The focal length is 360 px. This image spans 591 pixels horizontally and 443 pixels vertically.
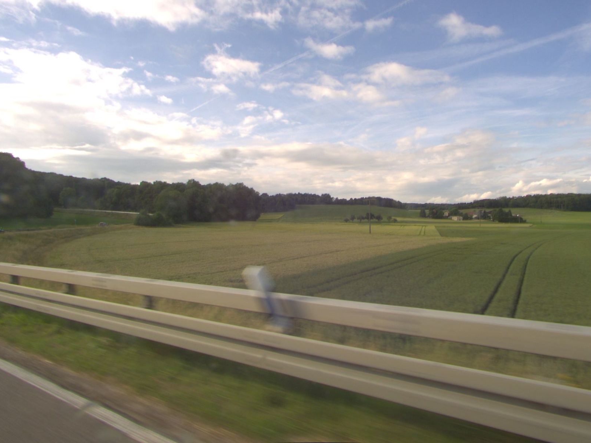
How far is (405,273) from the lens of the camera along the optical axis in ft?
138

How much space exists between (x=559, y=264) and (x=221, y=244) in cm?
6065

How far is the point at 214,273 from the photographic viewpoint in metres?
44.9

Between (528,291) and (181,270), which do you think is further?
(181,270)

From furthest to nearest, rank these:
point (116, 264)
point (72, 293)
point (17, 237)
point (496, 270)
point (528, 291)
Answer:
point (17, 237), point (116, 264), point (496, 270), point (528, 291), point (72, 293)

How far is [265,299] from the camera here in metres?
30.5

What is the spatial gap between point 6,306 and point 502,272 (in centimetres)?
4837

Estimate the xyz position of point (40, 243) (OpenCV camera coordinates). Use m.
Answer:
(-55.19, 4.58, 82.13)

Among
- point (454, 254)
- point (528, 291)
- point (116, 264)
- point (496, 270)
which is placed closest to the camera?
point (528, 291)

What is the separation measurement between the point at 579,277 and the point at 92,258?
66433 millimetres

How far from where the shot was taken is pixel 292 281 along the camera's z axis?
3827cm

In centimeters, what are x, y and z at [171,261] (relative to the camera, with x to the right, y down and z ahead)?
(-1875, 587, 5647)

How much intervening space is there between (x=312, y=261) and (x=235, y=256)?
14.6 m

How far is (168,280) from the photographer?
4029cm

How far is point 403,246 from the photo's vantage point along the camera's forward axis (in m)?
78.2

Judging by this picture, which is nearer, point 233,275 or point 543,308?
point 543,308

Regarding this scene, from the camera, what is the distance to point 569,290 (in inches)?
1309

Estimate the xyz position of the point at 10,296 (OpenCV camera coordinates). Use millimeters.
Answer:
(-4401, 1128, 5896)

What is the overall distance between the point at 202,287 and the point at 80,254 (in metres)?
39.1

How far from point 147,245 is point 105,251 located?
395 inches

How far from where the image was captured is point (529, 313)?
25.6 metres

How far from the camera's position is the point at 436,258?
53453mm

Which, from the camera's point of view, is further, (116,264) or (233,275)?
(116,264)
